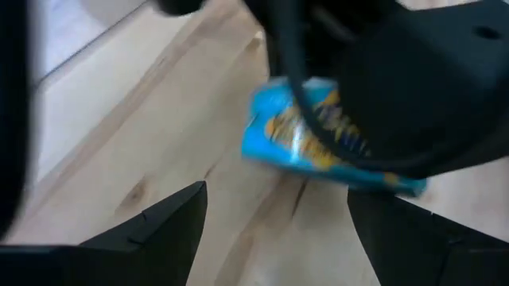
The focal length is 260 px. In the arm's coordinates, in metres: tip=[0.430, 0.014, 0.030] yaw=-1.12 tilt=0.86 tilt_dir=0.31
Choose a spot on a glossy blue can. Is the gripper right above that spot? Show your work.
Glossy blue can: pixel (316, 145)
Going straight down, the gripper lands at: (280, 190)
Error right in the image ≈ 0.006 m
Error up in the image ≈ 0.007 m
Image right, in the arm's axes = (cos(yaw), sin(yaw)) = (cos(-1.12), sin(-1.12)) = (0.436, -0.900)
Image up, in the arm's axes = (-sin(yaw), cos(yaw)) = (0.900, 0.436)
Move = error right × image right + error up × image up = 0.006 × (0.436, -0.900) + 0.007 × (0.900, 0.436) = (0.009, -0.002) m
Goal = tip + move = (0.430, 0.014) + (0.009, -0.002) = (0.439, 0.012) m
Distance to move = √(0.009² + (-0.002)²) = 0.009 m
Lined up (within 0.02 m)? 0.009 < 0.02, so yes
